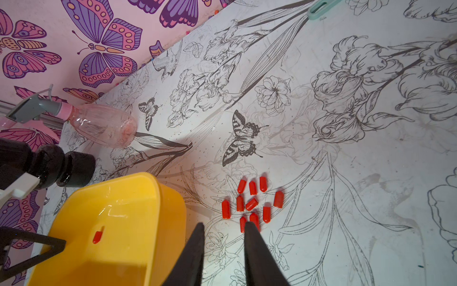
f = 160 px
Operator: For the next grasp on the yellow tray at column 129, row 206, shift left or shift right?
Robot: left
Operator: How far ahead of the fingertips is the yellow tray at column 129, row 206, measured along the gripper's pointing direction? Give it in inches.
Robot: roughly 6.2 inches
